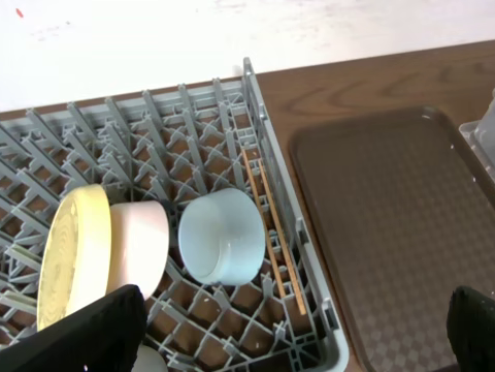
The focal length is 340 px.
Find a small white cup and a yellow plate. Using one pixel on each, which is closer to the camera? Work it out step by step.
Small white cup: at (222, 226), depth ≈ 36.2 cm
Yellow plate: at (77, 248), depth ≈ 29.9 cm
Comparison: 29.9 < 36.2
Answer: yellow plate
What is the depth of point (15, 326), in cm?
40.1
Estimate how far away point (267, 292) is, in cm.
42.1
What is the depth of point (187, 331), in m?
0.404
